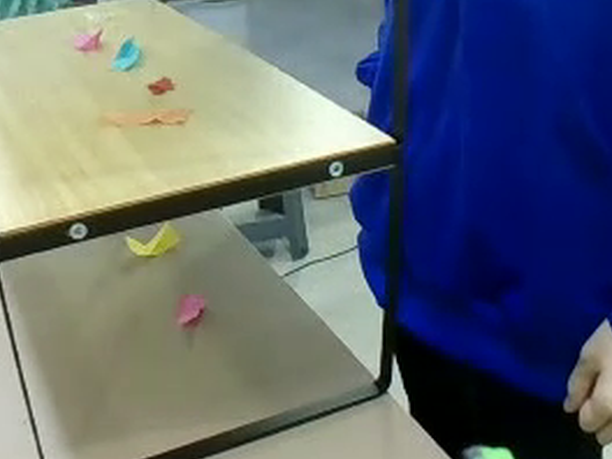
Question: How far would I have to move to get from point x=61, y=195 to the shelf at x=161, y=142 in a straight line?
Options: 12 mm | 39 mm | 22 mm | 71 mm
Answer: 71 mm

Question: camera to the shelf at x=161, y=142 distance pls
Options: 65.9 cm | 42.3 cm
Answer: 42.3 cm

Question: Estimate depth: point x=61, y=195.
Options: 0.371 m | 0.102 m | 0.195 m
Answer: 0.371 m

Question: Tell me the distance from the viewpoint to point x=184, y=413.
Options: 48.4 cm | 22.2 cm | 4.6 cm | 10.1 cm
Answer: 48.4 cm

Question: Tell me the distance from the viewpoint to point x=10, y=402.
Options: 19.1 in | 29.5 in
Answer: 19.1 in

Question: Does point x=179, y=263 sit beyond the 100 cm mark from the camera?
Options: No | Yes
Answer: No

